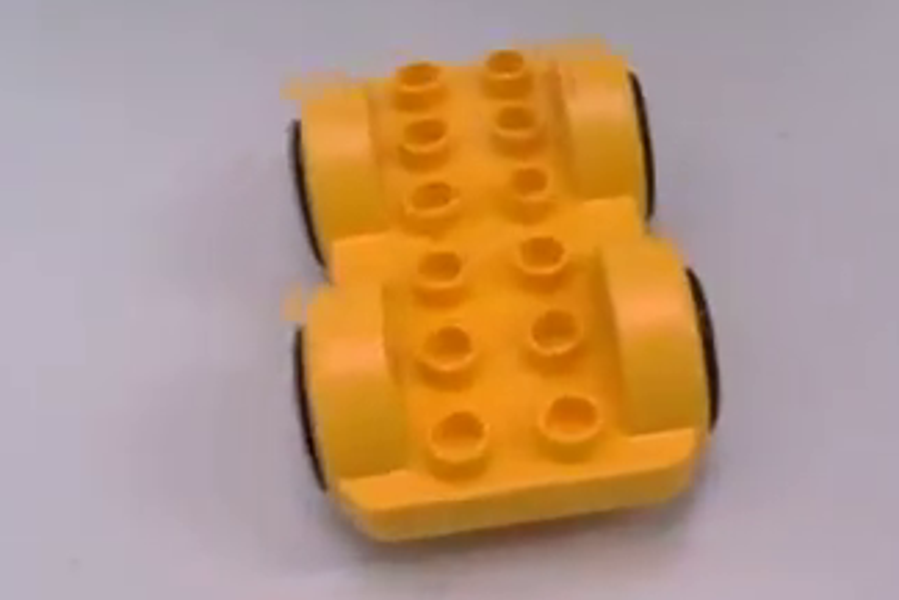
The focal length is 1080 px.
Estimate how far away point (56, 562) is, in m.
0.172
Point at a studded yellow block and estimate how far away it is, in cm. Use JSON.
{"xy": [507, 344], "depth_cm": 16.6}
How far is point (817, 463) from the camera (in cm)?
17.4
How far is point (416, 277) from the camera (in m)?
0.170
